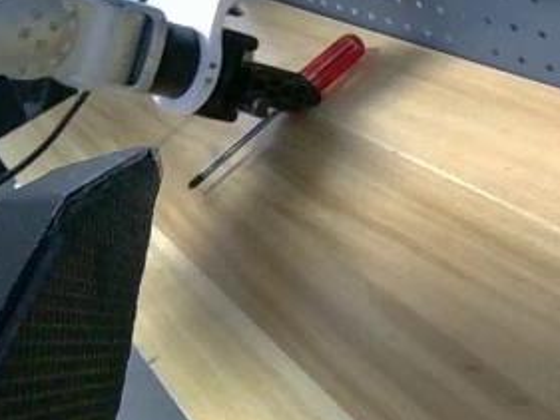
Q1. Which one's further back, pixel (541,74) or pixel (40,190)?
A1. Pixel (541,74).

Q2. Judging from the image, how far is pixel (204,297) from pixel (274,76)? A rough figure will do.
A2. ~17 centimeters.

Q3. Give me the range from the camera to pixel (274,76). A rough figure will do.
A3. ~56 centimeters.

